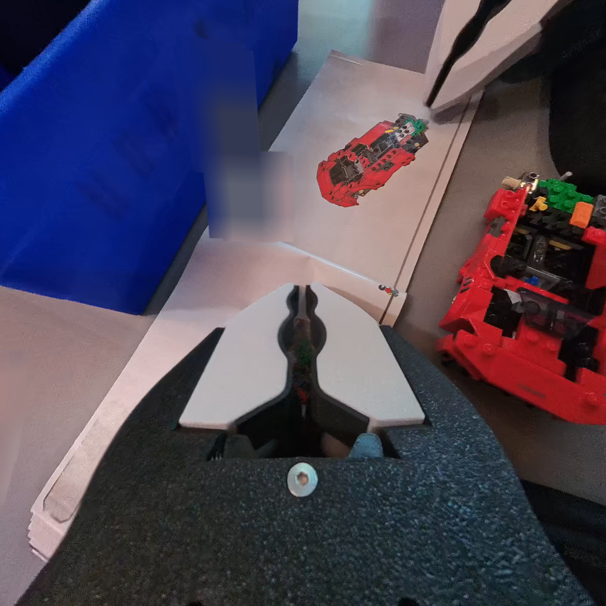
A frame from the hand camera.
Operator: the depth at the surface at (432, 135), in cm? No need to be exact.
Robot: 18
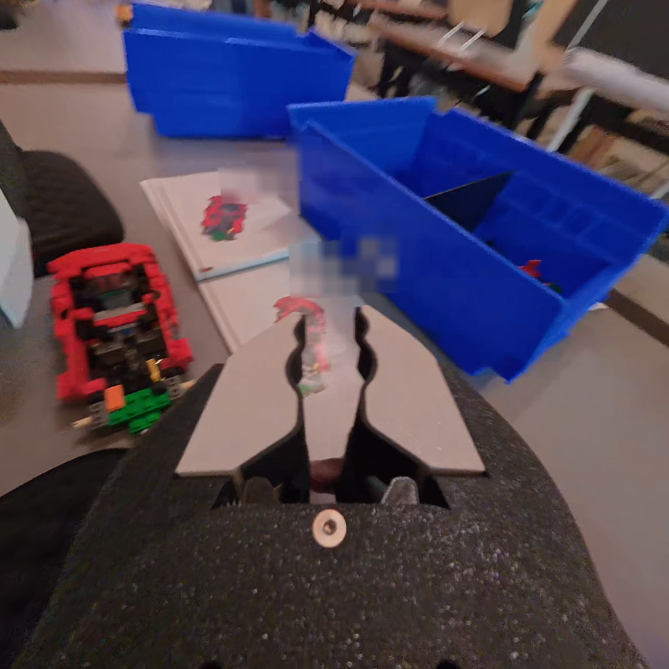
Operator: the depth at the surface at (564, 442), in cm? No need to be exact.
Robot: 21
